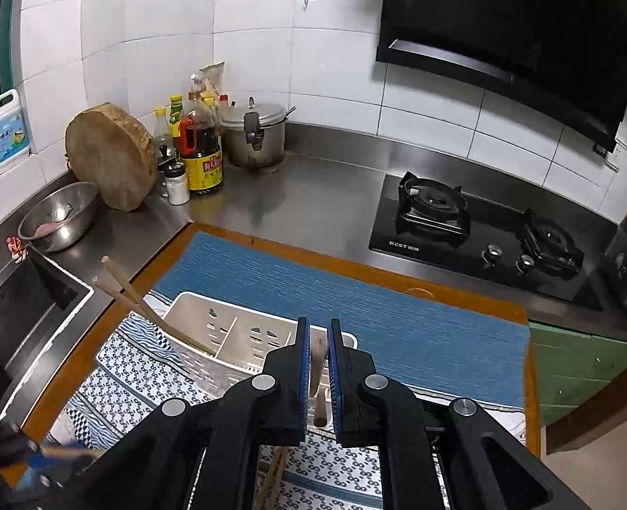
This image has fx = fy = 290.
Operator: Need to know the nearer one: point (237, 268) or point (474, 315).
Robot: point (474, 315)
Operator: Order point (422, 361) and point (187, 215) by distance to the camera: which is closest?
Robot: point (422, 361)
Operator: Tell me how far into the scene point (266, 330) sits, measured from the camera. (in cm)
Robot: about 29.8 centimetres
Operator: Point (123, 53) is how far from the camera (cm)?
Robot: about 51.4 centimetres
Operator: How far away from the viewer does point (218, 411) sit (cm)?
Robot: about 6.7 centimetres
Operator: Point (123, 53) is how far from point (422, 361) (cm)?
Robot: about 99.5 centimetres
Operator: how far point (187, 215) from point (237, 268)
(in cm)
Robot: about 28.5 centimetres
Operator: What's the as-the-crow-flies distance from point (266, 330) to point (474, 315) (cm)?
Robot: about 36.0 centimetres
